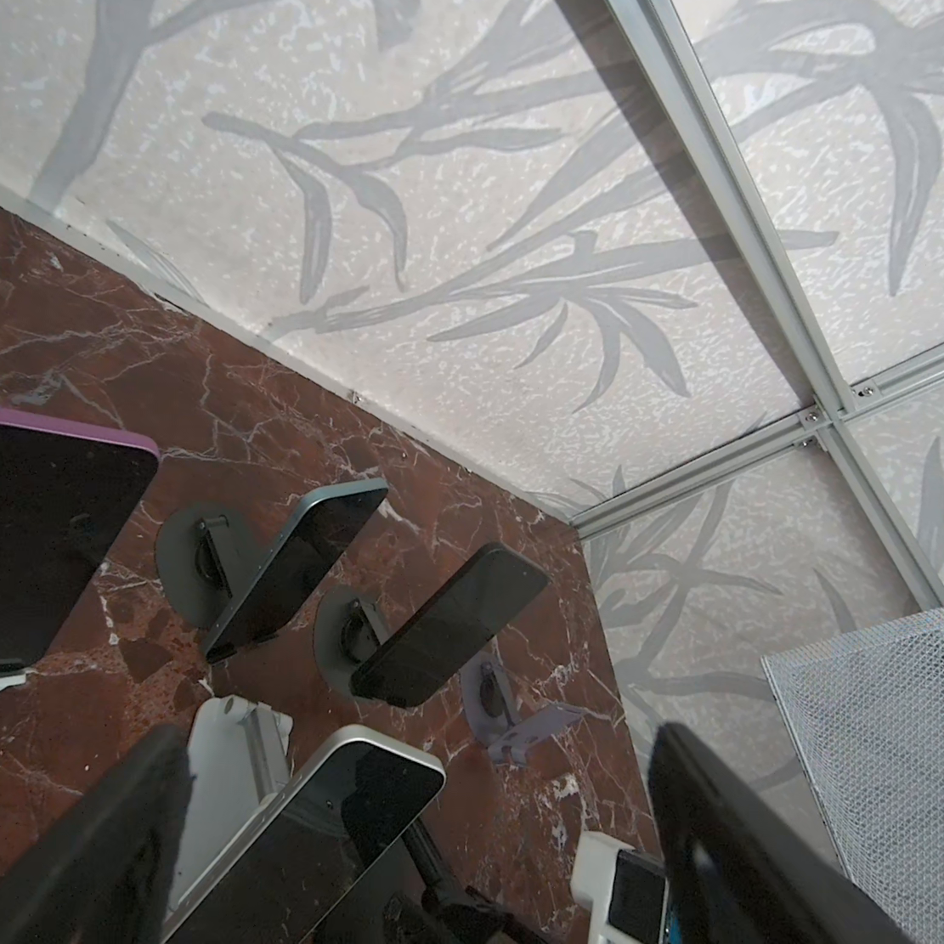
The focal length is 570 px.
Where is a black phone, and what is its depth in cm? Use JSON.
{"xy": [488, 591], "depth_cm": 39.2}
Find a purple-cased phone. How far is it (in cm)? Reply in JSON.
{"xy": [29, 492], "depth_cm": 21.2}
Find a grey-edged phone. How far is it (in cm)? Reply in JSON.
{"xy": [290, 864], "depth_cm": 26.8}
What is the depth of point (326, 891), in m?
0.28
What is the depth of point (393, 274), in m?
0.54
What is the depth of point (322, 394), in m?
0.57
